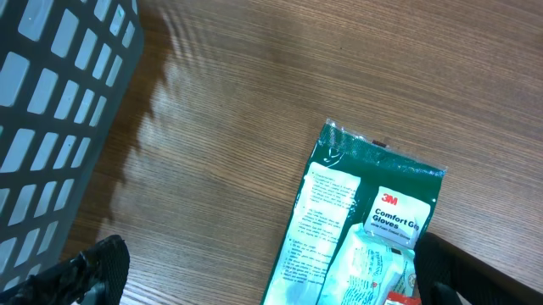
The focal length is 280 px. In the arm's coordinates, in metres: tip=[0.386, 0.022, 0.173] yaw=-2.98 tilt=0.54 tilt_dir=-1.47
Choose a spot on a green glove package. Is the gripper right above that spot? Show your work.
Green glove package: at (368, 189)
Spot straight below the gripper: (264, 201)
Error right in the picture: about 0.104 m
Error up in the picture: about 0.014 m
Picture right, in the arm's axes = (cos(yaw), sin(yaw)) = (cos(-2.98), sin(-2.98)) = (-0.987, -0.161)
Picture up, in the arm's axes = (-sin(yaw), cos(yaw)) = (0.161, -0.987)
Move = error right * picture right + error up * picture up = 0.104 * (-0.987, -0.161) + 0.014 * (0.161, -0.987) = (-0.100, -0.031) m
Goal = tip + move = (0.386, 0.022) + (-0.100, -0.031) = (0.286, -0.009) m
Distance to move = sqrt((-0.100)^2 + (-0.031)^2) = 0.105 m
Lined up (within 0.02 m)? 0.105 >= 0.02, so no
